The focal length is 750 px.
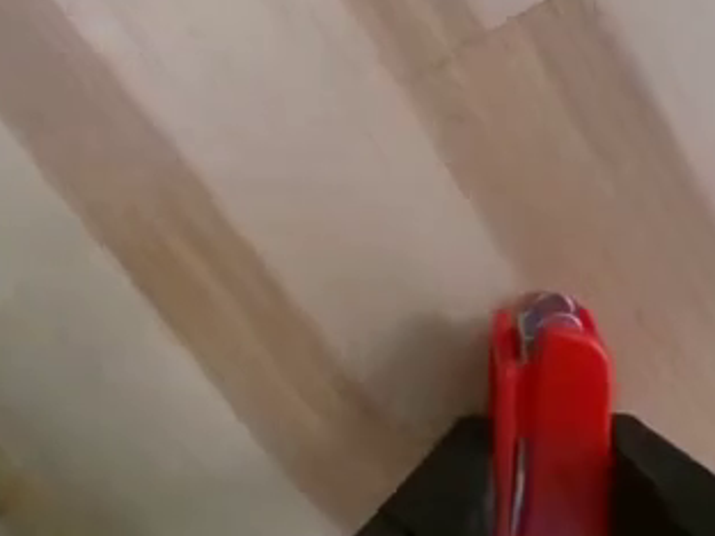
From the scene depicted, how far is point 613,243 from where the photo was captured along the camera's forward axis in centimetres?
9.4

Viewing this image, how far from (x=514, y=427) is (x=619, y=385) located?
2.2 cm

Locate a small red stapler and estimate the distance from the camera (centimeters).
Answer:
(548, 438), 8.5 centimeters

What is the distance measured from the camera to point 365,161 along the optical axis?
9.3cm

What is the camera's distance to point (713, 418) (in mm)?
100

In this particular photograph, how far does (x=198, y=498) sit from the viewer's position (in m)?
0.107

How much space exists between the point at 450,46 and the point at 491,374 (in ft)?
0.136

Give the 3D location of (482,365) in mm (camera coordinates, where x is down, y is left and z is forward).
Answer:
(13, -17, 99)

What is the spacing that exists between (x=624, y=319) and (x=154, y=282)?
0.201 feet

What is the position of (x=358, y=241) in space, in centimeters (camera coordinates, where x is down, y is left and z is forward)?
(-0.3, -0.1, 9.6)

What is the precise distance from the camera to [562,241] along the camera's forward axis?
0.094m

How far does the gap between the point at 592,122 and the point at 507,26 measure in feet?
0.051

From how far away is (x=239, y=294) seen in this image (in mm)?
98

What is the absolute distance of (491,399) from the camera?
96 millimetres

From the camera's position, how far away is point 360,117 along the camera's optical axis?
0.301 feet
